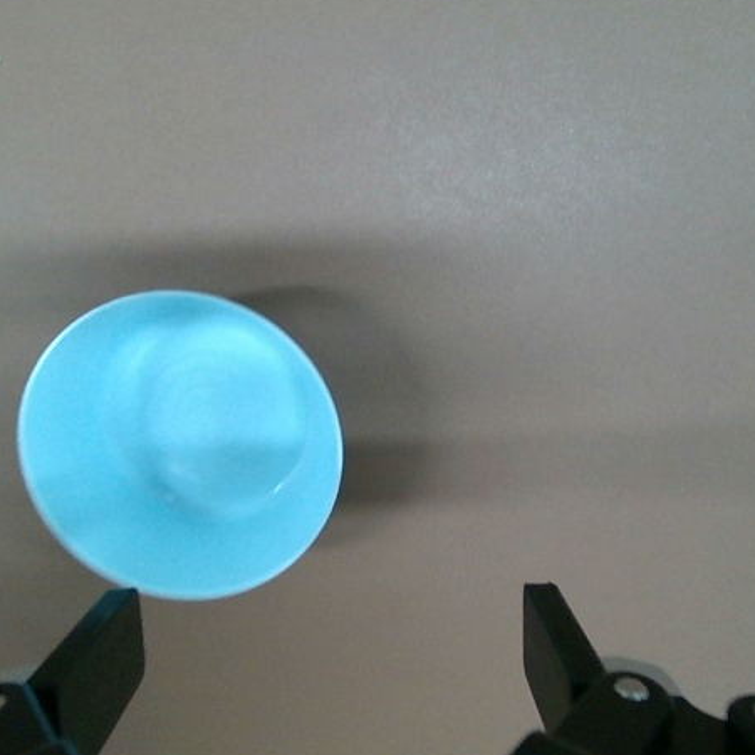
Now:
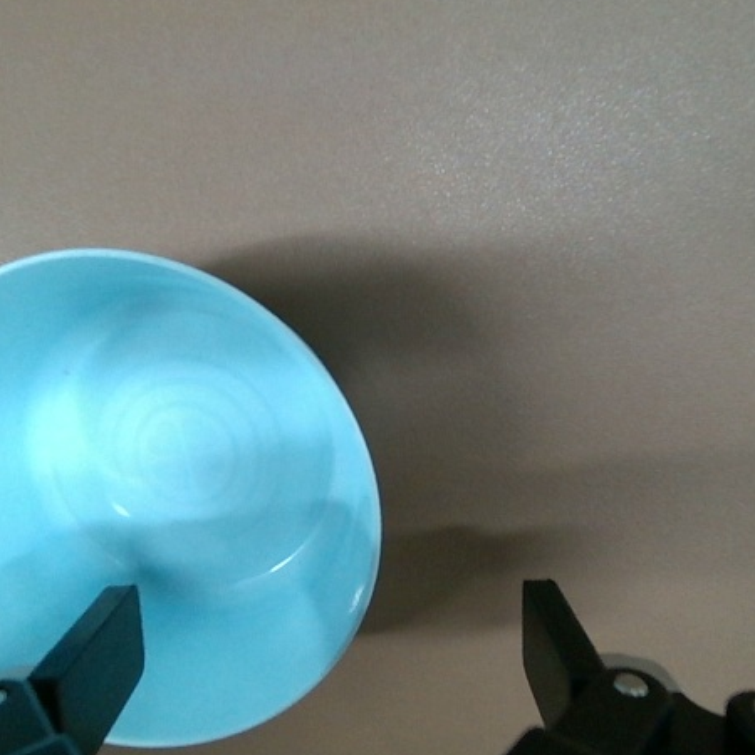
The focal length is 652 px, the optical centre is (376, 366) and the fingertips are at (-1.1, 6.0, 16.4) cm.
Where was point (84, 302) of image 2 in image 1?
[162, 311]
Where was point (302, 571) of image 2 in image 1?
[281, 497]
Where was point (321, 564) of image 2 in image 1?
[296, 494]
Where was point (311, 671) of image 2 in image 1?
[290, 554]
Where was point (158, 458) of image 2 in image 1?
[190, 417]
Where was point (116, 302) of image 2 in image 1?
[180, 312]
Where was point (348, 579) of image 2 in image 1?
[316, 501]
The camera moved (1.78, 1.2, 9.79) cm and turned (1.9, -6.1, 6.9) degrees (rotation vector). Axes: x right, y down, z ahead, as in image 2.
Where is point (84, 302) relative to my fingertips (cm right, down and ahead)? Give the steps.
In image 1: (162, 311)
Lens distortion: small
Without the rotation = (162, 311) rotated by (-1.9, 6.1, -6.9) degrees = (233, 355)
Parallax in x = 233 - 84 = 149 px
Pixels from centre = 233 - 376 = -143 px
Depth = (focal length * move right - pixels from centre * move ahead) / parallax = (652 * 1.78 - (-143) * 9.79) / 149 = (1160.56 - (-1399.97)) / 149 = 2560.53 / 149 = 17.2 cm
Right of the camera = (x - centre x) * depth / focal length = (84 - 376) * 17.2 / 652 = -7.7 cm
Down from the camera = (y - centre y) * depth / focal length = (302 - 366) * 17.2 / 652 = -1.7 cm
From the fingertips = (right, down, depth) - fingertips = (-7.7, -1.7, 17.2) - (-1.1, 6.0, 16.4) = (-6.6, -7.7, 0.8) cm
Would closing now pinch that exact spot? no
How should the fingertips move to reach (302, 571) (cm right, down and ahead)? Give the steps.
In image 1: (281, 497)
Lens distortion: small
Without the rotation = (281, 497) rotated by (-1.9, 6.1, -6.9) degrees = (368, 525)
Parallax in x = 368 - 302 = 66 px
Pixels from centre = 368 - 376 = -8 px
Depth = (focal length * move right - pixels from centre * move ahead) / parallax = (652 * 1.78 - (-8) * 9.79) / 66 = (1160.56 - (-78.32)) / 66 = 1238.88 / 66 = 18.8 cm
Right of the camera = (x - centre x) * depth / focal length = (302 - 376) * 18.8 / 652 = -2.1 cm
Down from the camera = (y - centre y) * depth / focal length = (571 - 366) * 18.8 / 652 = 5.9 cm
From the fingertips = (right, down, depth) - fingertips = (-2.1, 5.9, 18.8) - (-1.1, 6.0, 16.4) = (-1.0, -0.1, 2.4) cm
Would closing now pinch that exact spot? no
